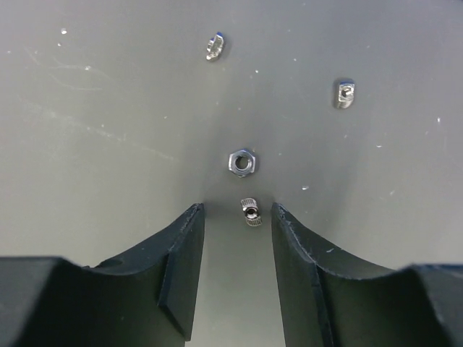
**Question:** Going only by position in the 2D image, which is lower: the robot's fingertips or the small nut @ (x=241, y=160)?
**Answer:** The robot's fingertips

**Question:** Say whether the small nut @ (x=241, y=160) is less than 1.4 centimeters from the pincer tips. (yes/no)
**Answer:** No

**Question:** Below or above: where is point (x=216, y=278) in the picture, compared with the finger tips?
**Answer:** Below

